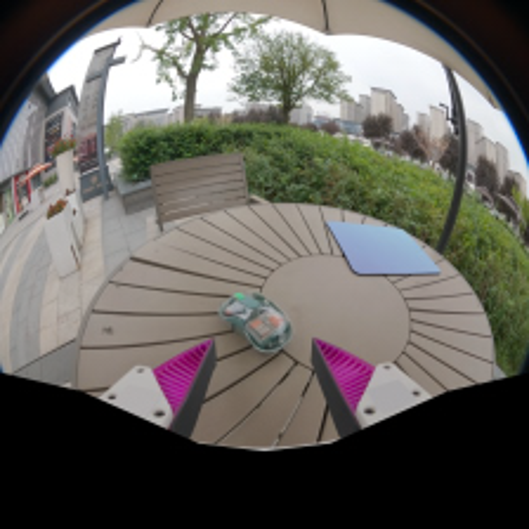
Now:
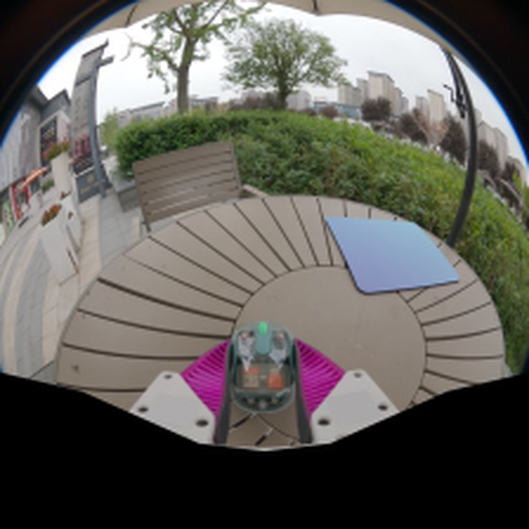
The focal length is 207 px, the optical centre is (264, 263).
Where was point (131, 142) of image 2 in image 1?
[138, 147]
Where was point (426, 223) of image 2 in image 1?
[418, 235]
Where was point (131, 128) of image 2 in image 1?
[138, 132]
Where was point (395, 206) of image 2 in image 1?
[390, 220]
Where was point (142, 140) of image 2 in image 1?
[150, 145]
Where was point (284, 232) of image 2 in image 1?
[293, 229]
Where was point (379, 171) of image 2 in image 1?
[375, 187]
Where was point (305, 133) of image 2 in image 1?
[307, 149]
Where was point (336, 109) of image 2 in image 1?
[337, 125]
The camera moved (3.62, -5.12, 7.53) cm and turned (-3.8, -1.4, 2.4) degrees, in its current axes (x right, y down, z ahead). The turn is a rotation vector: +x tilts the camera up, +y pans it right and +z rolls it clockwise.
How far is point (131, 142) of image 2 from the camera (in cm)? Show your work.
In image 1: (138, 147)
Lens distortion: too large to triangulate
Estimated depth ≈ 203.5 cm
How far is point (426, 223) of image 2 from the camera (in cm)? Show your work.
In image 1: (418, 235)
Lens distortion: too large to triangulate
Estimated depth ≈ 108.9 cm
